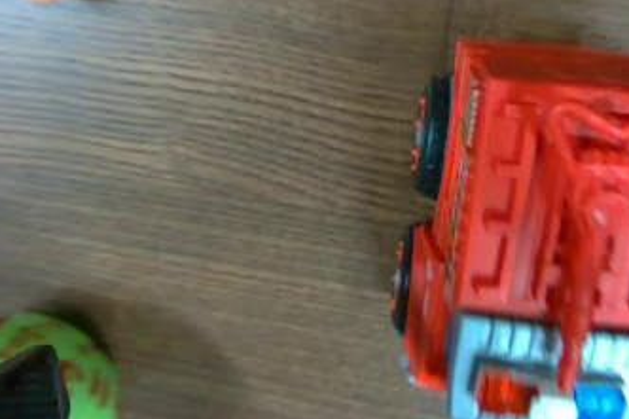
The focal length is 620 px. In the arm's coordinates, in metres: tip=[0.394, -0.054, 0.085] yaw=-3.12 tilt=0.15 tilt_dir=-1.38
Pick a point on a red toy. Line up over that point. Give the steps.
Red toy: pixel (575, 137)
Where the gripper would land: (383, 183)
Offset right in the image ≈ 0.035 m
Offset up in the image ≈ 0.033 m
Image right, in the arm's axes = (cos(yaw), sin(yaw)) = (cos(-3.12), sin(-3.12)) = (-1.000, -0.022)
Image up, in the arm's axes = (-sin(yaw), cos(yaw)) = (0.022, -1.000)
Move = offset right × image right + offset up × image up = 0.035 × (-1.000, -0.022) + 0.033 × (0.022, -1.000) = (-0.034, -0.034) m
New position = tip + move = (0.394, -0.054) + (-0.034, -0.034) = (0.360, -0.088) m
Length of the move = √((-0.034)² + (-0.034)²) = 0.048 m
Lined up before moving (within 0.02 m)? 0.048 ≥ 0.02, so no
